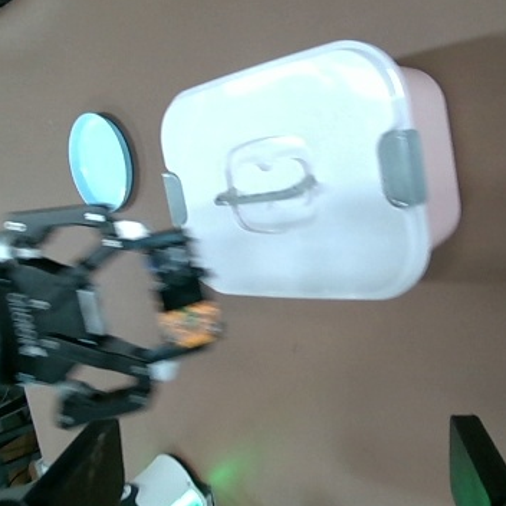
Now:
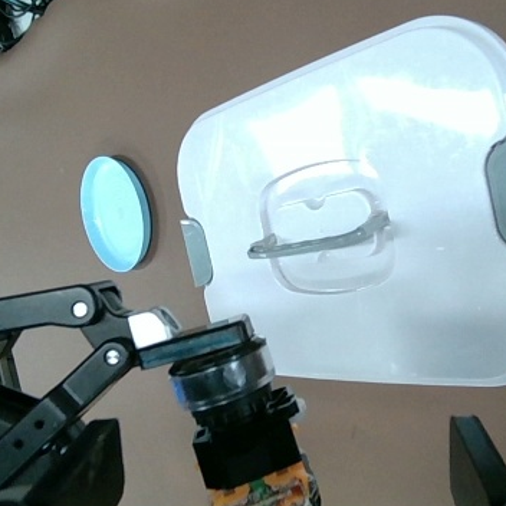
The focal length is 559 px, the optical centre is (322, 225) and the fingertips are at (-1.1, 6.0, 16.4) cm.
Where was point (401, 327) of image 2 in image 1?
[320, 257]
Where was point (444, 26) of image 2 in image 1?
[356, 49]
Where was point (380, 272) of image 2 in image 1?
[308, 218]
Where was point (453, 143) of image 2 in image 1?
[358, 130]
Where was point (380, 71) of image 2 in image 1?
[313, 75]
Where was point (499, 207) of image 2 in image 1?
[385, 177]
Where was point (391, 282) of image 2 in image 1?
[315, 226]
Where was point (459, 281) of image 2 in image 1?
[358, 225]
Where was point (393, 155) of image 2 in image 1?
[319, 136]
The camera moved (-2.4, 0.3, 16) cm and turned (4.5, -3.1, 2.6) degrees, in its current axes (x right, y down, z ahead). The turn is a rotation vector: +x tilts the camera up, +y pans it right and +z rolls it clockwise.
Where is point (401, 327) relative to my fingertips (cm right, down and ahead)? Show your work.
In image 1: (320, 257)
Lens distortion: small
With the camera's turn undone = (320, 257) rotated by (-4.5, 3.1, -2.6) degrees = (353, 301)
Disparity in x = 353 - 401 = -48 px
Pixels from centre = 353 - 322 = 31 px
Depth = (focal length · move right - pixels from centre · move ahead) / disparity = (559 · (-2.4) - 31 · 16) / (-48) = (-1341.6 - 496) / (-48) = -1837.6 / (-48) = 38.3 cm
Right of the camera = (x - centre x) · depth / focal length = (401 - 322) · 38.3 / 559 = 5.4 cm
Down from the camera = (y - centre y) · depth / focal length = (327 - 225) · 38.3 / 559 = 7.0 cm
Offset = (right, down, depth) - fingertips = (5.4, 7.0, 38.3) - (-1.1, 6.0, 16.4) = (6.5, 1.0, 21.9) cm
Between the fingers? no
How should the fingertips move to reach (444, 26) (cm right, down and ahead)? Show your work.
In image 1: (356, 49)
Lens distortion: small
With the camera's turn undone = (356, 49) rotated by (-4.5, 3.1, -2.6) degrees = (379, 94)
Disparity in y = 94 - 26 = 68 px
Pixels from centre = 94 - 225 = -131 px
Depth = (focal length · move down - pixels from centre · move ahead) / disparity = (559 · 0.3 - (-131) · 16) / 68 = (167.7 - (-2096)) / 68 = 2263.7 / 68 = 33.3 cm
Right of the camera ≈ 7.4 cm
Down from the camera ≈ -12.0 cm
Offset = (right, down, depth) - fingertips = (7.4, -12.0, 33.3) - (-1.1, 6.0, 16.4) = (8.5, -18.0, 16.9) cm
Between the fingers? no
